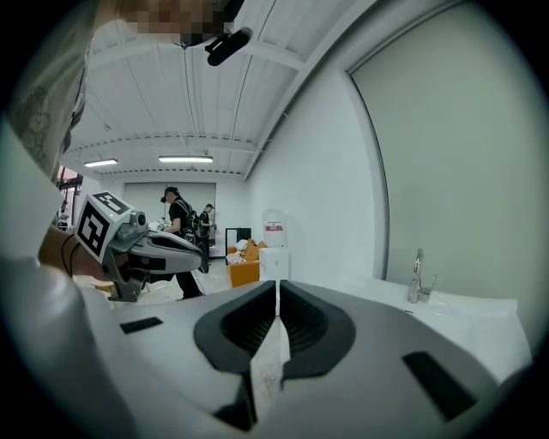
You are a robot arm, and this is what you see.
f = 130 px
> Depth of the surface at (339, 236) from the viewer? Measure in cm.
Somewhere near 87.8 centimeters.
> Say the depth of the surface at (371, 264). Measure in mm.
Around 632 millimeters.
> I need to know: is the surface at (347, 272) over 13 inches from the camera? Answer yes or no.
Yes.
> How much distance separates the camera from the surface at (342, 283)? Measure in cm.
Around 80.5 centimeters.
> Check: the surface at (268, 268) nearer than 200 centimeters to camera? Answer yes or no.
Yes.
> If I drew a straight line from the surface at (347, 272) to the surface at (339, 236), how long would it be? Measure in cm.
Approximately 25.8 centimeters.
